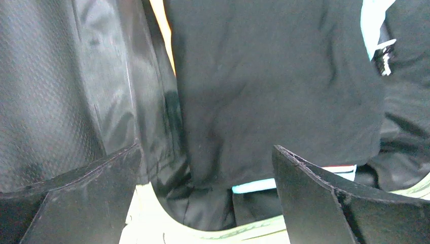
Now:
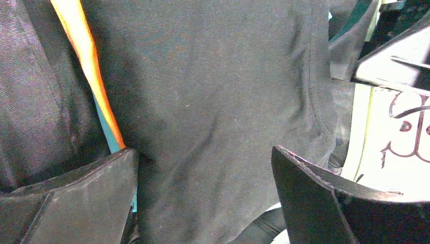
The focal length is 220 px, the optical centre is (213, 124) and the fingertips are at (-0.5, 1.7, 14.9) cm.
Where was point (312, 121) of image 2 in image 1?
[349, 92]
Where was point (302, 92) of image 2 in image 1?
[334, 63]
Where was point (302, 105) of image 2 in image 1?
[335, 74]
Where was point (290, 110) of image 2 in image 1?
[321, 79]
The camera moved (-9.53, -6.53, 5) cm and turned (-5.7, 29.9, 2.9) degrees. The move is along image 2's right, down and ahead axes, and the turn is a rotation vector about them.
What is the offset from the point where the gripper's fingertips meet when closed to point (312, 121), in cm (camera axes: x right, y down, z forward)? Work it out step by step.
Match in image 1: (349, 92)
Lens distortion: small
With the camera's turn undone = (349, 92) rotated by (5.7, -29.9, -2.9) degrees = (219, 72)
Shift in x = 219 - 312 = -93 px
Pixels from centre = 219 - 213 = 6 px
Depth = (focal length · move right - pixels from centre · move ahead) / shift = (220 · (-9.53) - 6 · 5) / (-93) = (-2096.6 - 30) / (-93) = -2126.6 / (-93) = 22.9 cm
Right of the camera = (x - centre x) · depth / focal length = (312 - 213) · 22.9 / 220 = 10.3 cm
Down from the camera = (y - centre y) · depth / focal length = (121 - 124) · 22.9 / 220 = -0.3 cm
Offset = (right, down, depth) - fingertips = (10.3, -0.3, 22.9) - (-0.5, 1.7, 14.9) = (10.8, -2.0, 8.0) cm
Between the fingers? no
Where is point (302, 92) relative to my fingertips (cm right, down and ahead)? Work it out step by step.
Match in image 1: (334, 63)
Lens distortion: small
With the camera's turn undone = (334, 63) rotated by (5.7, -29.9, -2.9) degrees = (207, 45)
Shift in x = 207 - 302 = -95 px
Pixels from centre = 207 - 213 = -6 px
Depth = (focal length · move right - pixels from centre · move ahead) / shift = (220 · (-9.53) - (-6) · 5) / (-95) = (-2096.6 - (-30)) / (-95) = -2066.6 / (-95) = 21.8 cm
Right of the camera = (x - centre x) · depth / focal length = (302 - 213) · 21.8 / 220 = 8.8 cm
Down from the camera = (y - centre y) · depth / focal length = (92 - 124) · 21.8 / 220 = -3.2 cm
Offset = (right, down, depth) - fingertips = (8.8, -3.2, 21.8) - (-0.5, 1.7, 14.9) = (9.3, -4.9, 6.9) cm
Between the fingers? no
